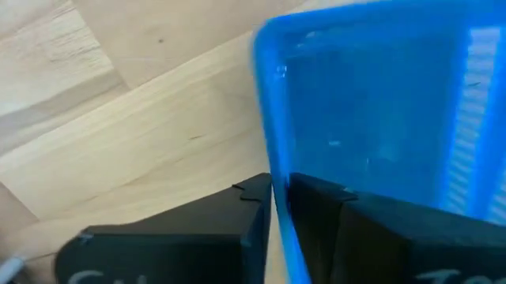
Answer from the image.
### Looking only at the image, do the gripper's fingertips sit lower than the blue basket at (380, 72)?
Yes.

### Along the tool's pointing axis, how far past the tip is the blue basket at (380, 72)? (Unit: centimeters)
3.4cm forward.

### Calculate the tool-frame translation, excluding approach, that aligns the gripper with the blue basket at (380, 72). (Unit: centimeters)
Move 5.2cm right and 4.6cm up.

